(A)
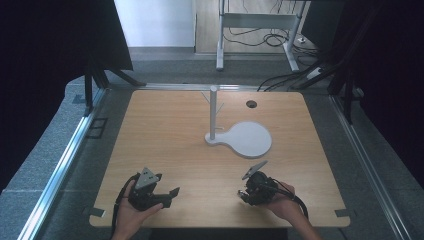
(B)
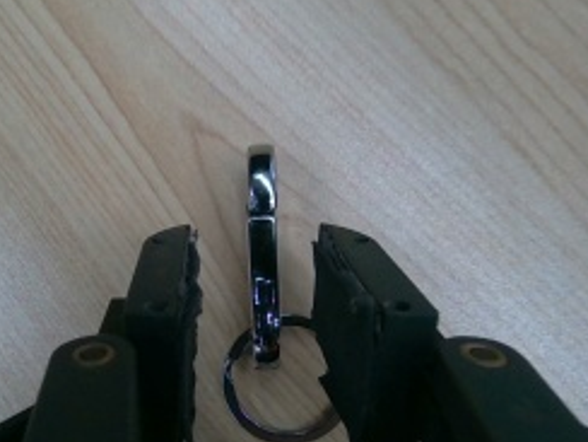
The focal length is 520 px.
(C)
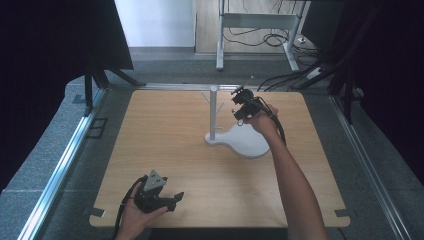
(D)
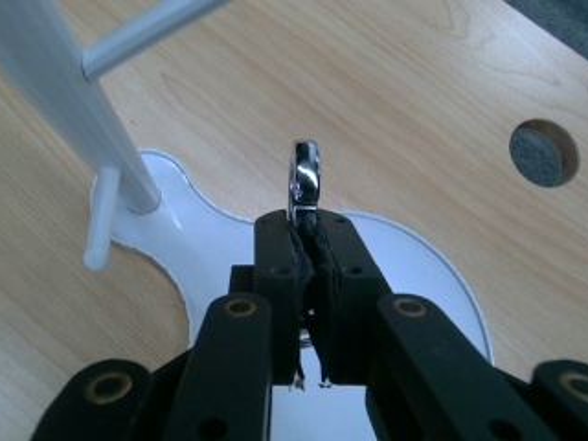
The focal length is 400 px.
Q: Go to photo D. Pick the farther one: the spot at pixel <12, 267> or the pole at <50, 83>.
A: the spot at pixel <12, 267>
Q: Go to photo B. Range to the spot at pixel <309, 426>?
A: about 12.1 centimetres
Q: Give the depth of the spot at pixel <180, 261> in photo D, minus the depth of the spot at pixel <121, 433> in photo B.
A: 16.2 centimetres
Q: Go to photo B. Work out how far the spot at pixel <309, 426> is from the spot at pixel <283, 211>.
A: about 5.0 centimetres
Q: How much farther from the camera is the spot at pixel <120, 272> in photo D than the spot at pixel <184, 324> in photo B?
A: 14.4 centimetres
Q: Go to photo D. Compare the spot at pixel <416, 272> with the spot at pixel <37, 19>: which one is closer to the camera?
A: the spot at pixel <37, 19>
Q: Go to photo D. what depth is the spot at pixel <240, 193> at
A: about 24.3 centimetres
